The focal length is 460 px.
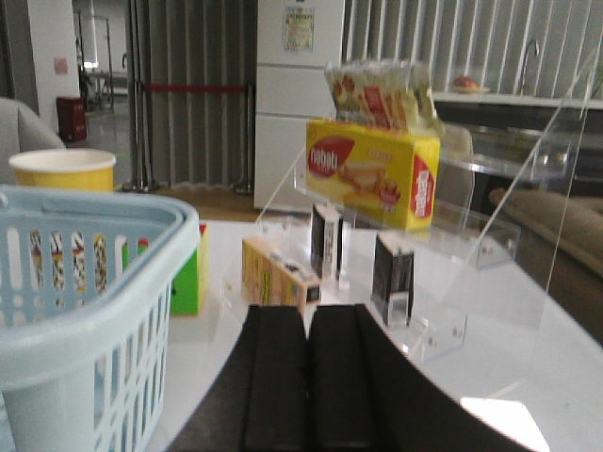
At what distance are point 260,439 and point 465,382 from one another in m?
0.473

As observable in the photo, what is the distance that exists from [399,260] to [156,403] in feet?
0.784

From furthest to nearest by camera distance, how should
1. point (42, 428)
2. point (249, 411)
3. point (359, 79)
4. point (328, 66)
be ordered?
point (328, 66) > point (359, 79) > point (42, 428) > point (249, 411)

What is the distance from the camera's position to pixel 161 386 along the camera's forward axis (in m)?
0.393

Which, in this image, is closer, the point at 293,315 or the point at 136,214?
the point at 293,315

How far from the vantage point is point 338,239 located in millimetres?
516

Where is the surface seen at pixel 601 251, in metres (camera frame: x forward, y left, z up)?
(1.122, -0.727, -0.088)

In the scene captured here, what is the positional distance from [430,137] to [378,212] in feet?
0.318

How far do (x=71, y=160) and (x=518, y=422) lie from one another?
602 millimetres

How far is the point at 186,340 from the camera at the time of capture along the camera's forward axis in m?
0.533

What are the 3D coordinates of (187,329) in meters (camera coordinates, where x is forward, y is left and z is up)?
(0.556, 0.133, -0.136)

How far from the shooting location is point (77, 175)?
54.1cm

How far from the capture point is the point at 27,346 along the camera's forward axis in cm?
19.9

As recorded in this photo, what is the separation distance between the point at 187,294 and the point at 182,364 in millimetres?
103

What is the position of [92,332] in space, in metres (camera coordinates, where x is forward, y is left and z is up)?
(0.217, 0.095, -0.055)

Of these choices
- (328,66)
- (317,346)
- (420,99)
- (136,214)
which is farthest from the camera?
(328,66)

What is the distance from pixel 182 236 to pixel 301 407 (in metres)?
0.259

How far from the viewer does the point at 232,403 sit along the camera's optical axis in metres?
0.078

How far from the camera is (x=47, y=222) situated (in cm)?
40.2

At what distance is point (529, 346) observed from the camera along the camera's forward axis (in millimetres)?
559

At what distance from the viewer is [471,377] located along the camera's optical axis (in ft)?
1.624

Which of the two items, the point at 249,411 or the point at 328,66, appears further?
the point at 328,66

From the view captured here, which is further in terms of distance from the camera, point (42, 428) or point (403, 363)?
point (42, 428)
